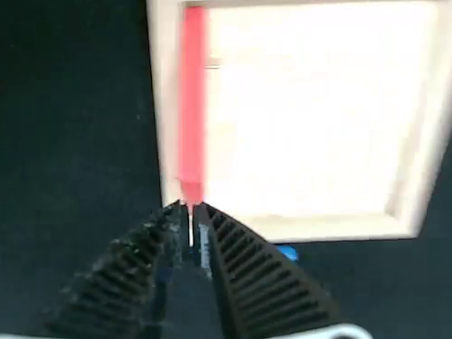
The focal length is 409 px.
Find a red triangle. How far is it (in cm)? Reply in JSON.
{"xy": [192, 103], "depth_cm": 17.0}
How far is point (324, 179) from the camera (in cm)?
19.7
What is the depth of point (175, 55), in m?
0.163
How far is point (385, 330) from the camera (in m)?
0.248
